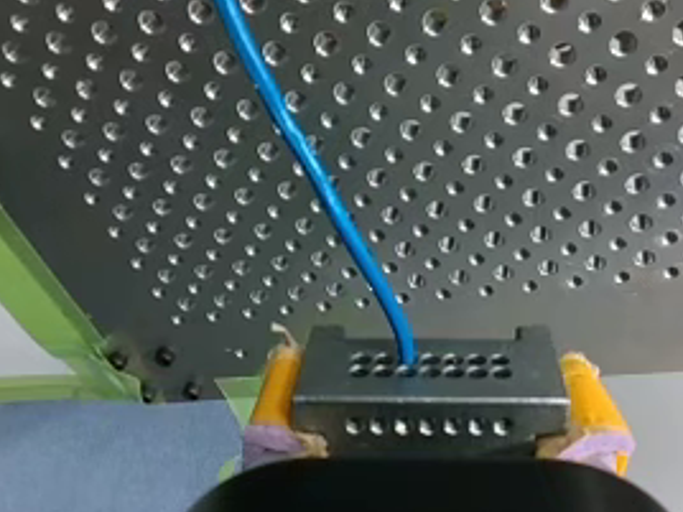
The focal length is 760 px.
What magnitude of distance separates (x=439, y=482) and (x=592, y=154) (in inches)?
8.83

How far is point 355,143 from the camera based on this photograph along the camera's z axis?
303 mm

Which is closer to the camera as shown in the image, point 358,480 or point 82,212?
point 358,480

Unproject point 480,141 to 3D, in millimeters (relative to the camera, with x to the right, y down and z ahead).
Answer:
(53, -44, 289)

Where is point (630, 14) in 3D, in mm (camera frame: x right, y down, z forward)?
(94, -79, 243)

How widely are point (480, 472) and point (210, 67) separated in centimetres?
23.5

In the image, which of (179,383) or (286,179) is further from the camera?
(179,383)

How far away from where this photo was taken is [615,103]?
0.873ft

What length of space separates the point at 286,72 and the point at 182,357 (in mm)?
195

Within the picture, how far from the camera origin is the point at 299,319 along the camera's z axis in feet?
1.260

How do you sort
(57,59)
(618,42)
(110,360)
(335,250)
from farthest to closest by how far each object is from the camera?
(110,360) > (335,250) > (57,59) > (618,42)

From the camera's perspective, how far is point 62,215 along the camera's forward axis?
0.364 metres

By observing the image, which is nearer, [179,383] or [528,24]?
[528,24]

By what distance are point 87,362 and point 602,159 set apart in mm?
307

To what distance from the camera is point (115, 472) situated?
61.4cm

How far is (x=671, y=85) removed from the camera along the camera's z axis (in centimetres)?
25.7

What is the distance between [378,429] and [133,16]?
21.9 cm

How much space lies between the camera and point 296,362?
125 millimetres

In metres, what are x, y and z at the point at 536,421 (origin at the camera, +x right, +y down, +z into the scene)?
(0.028, 0.024, 0.109)

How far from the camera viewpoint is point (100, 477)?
24.29 inches

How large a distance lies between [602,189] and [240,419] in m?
0.257

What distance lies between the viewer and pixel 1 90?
320 mm

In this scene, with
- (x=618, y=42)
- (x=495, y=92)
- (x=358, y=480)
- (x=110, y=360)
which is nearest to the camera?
(x=358, y=480)
